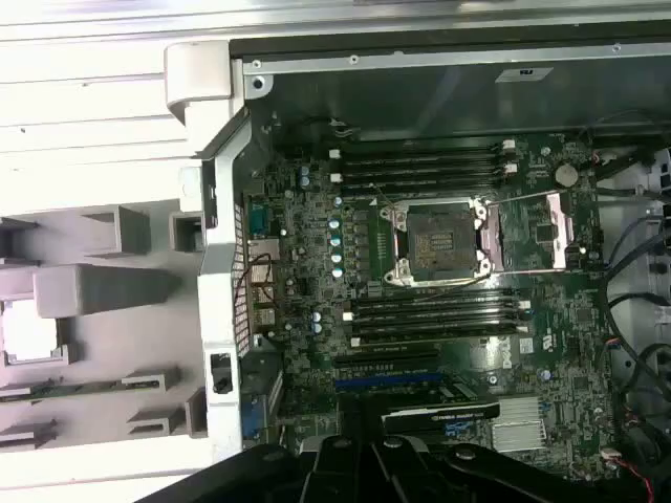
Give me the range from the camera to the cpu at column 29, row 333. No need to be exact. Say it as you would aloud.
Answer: Thirty-five centimetres.
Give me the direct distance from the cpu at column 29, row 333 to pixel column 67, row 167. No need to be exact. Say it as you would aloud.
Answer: Fifteen centimetres.
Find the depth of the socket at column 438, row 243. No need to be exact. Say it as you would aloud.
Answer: Thirty-six centimetres.
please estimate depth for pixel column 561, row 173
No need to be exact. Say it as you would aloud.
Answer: Thirty-six centimetres.
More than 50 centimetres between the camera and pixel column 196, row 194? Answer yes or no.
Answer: No.
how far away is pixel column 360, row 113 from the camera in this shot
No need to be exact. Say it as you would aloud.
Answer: Twenty-nine centimetres.
